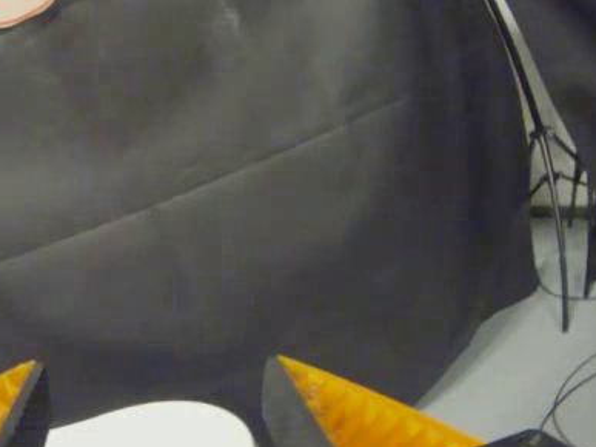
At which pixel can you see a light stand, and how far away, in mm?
(538, 157), 1107 mm

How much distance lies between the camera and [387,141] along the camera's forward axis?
0.83 meters

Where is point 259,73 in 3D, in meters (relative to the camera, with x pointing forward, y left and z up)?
(0.749, 0.055, 0.269)

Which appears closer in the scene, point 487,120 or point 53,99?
point 53,99

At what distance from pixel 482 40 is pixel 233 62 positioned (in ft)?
1.75

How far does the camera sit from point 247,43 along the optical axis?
0.74 m

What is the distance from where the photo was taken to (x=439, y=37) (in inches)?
33.19

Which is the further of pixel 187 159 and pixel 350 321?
pixel 350 321

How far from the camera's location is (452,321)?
0.96m

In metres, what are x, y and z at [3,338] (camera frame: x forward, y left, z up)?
(0.709, 0.470, -0.244)

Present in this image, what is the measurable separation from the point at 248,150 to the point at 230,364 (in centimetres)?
41.7

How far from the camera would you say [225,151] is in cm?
75.5

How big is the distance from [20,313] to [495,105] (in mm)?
987

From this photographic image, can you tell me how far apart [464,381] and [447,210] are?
365 mm

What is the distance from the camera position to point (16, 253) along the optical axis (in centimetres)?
69.2

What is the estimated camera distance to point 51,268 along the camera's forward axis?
2.337 feet

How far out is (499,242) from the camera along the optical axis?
1013 mm

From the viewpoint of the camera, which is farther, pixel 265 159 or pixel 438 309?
pixel 438 309
